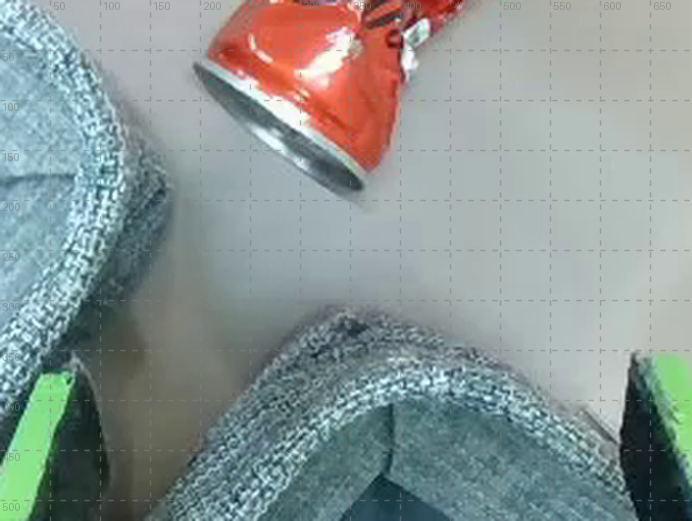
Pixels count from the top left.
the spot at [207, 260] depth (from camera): 10.0 inches
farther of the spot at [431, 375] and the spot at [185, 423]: the spot at [185, 423]
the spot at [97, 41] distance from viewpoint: 9.8 inches
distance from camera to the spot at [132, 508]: 9.9 inches
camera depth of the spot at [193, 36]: 10.0 inches
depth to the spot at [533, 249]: 10.6 inches
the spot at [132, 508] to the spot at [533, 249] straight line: 5.2 inches
